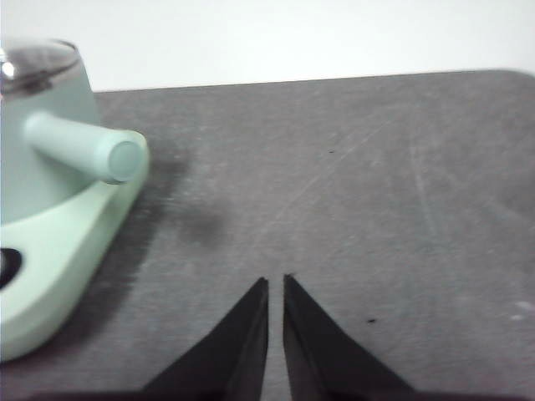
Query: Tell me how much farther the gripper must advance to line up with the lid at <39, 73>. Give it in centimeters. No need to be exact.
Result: About 16 cm along the axis.
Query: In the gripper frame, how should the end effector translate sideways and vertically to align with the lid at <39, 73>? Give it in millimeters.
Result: Shift 157 mm to the left and 59 mm up.
